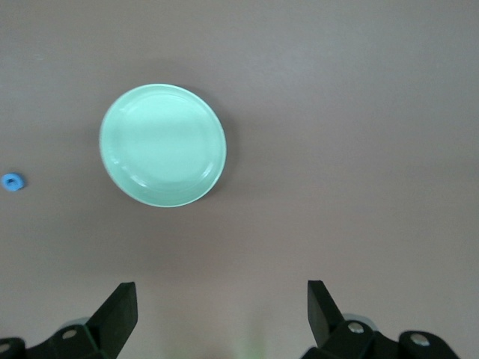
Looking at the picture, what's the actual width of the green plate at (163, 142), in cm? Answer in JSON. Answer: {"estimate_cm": 19.9}
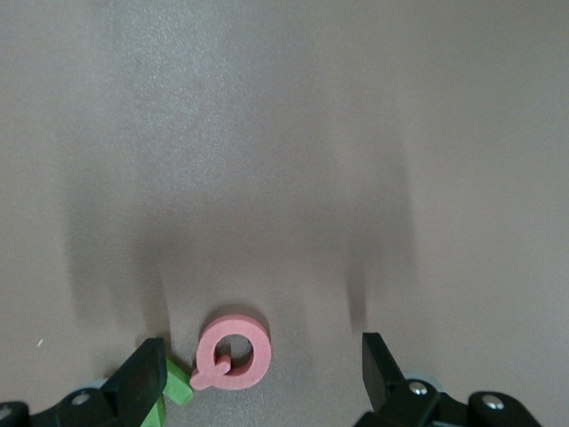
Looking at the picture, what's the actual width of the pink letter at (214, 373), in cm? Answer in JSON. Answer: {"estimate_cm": 3.2}
